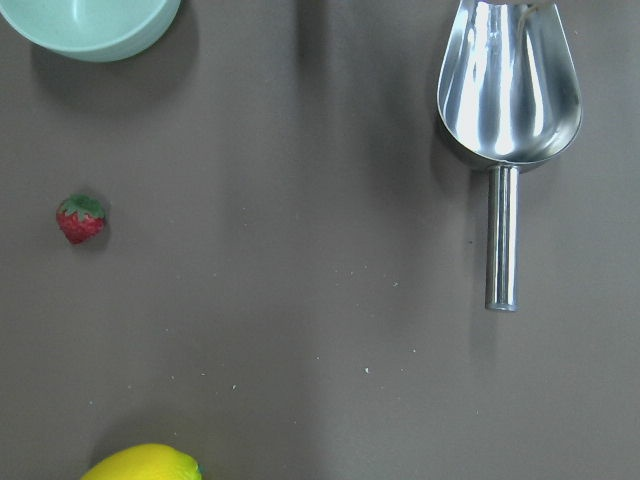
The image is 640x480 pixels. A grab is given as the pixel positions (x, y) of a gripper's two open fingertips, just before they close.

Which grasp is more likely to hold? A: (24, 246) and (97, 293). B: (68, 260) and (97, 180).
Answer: B

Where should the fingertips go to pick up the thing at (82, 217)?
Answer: [[77, 258], [99, 185]]

